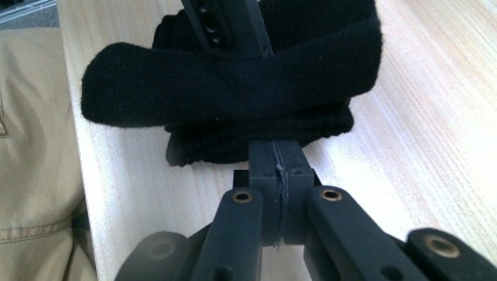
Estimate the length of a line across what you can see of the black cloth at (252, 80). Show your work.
Actual size ≈ 8.9 cm
Edges: (82, 102), (379, 64)
Size in the image = √((379 − 82)² + (102 − 64)²) = 299 px
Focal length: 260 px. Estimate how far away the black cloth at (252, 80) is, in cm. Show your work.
Distance = focal length × actual size / size in the image = 260 × 8.9 / 299 = 7.7 cm
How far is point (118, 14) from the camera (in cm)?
14.9
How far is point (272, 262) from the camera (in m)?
0.10
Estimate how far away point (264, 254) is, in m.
0.10
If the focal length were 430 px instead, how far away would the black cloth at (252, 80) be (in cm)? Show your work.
Distance = focal length × actual size / size in the image = 430 × 8.9 / 299 = 12.8 cm
